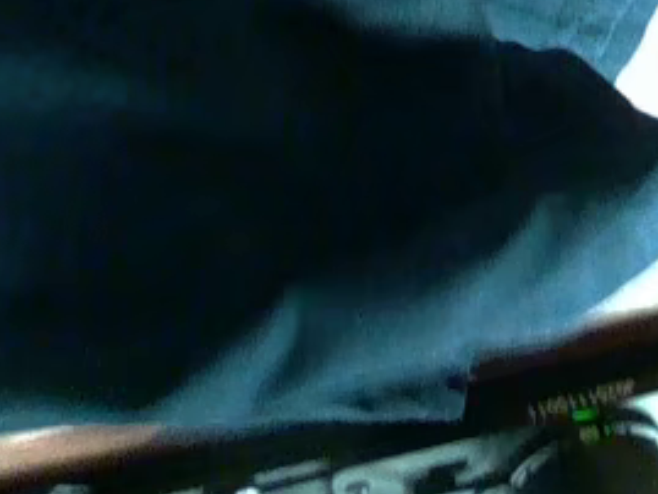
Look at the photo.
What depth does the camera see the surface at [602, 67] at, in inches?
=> 8.7 inches or so.
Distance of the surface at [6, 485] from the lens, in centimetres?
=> Roughly 31.4 centimetres.
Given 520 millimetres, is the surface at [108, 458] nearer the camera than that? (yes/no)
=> Yes.
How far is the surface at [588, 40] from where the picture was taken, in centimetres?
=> Depth: 21.2 centimetres.
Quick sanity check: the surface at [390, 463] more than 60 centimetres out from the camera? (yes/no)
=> No.
